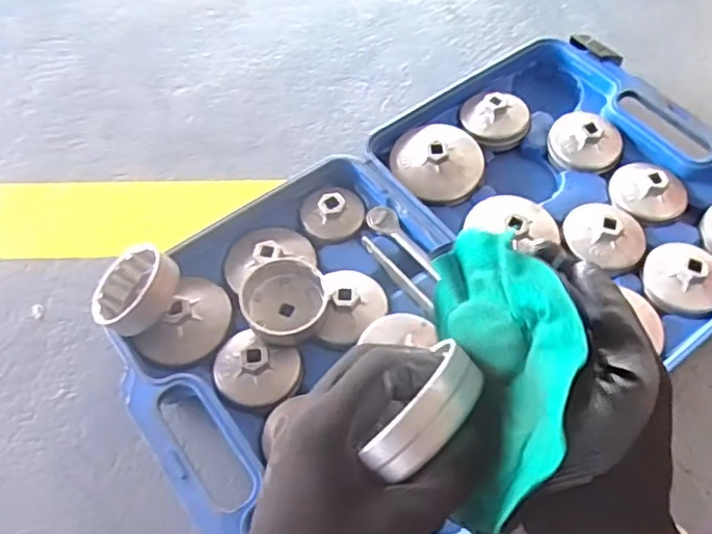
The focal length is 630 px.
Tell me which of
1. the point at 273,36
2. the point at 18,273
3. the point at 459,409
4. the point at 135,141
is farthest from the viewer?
the point at 273,36

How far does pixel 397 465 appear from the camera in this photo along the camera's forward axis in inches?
11.73

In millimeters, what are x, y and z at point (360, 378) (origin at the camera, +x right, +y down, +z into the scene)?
(2, 53, 301)

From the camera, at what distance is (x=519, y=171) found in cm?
70.4

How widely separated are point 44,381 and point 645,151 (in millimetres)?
665

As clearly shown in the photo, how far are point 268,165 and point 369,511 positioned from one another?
20.44 inches

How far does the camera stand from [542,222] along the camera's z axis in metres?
0.638

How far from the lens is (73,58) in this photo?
82.6 centimetres

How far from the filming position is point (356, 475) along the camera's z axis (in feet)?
0.960

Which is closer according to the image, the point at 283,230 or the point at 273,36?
the point at 283,230

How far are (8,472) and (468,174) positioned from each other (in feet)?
1.716

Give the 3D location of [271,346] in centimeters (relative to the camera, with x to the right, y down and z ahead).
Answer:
(-7.7, 7.2, 57.3)

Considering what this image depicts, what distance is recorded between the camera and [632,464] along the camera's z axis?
287 millimetres

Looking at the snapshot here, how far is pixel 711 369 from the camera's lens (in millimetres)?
593

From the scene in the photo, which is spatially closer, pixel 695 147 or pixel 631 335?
pixel 631 335

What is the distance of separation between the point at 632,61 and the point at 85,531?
2.725 feet

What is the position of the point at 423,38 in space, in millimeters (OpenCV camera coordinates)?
(92, -309, 854)

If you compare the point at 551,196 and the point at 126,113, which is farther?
the point at 126,113

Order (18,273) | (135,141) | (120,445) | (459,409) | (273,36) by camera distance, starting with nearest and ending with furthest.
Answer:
1. (459,409)
2. (120,445)
3. (18,273)
4. (135,141)
5. (273,36)

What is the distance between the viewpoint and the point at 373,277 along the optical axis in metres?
0.632

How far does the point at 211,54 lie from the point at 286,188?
0.946 ft

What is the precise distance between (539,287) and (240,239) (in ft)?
1.356

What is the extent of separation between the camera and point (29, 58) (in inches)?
32.74
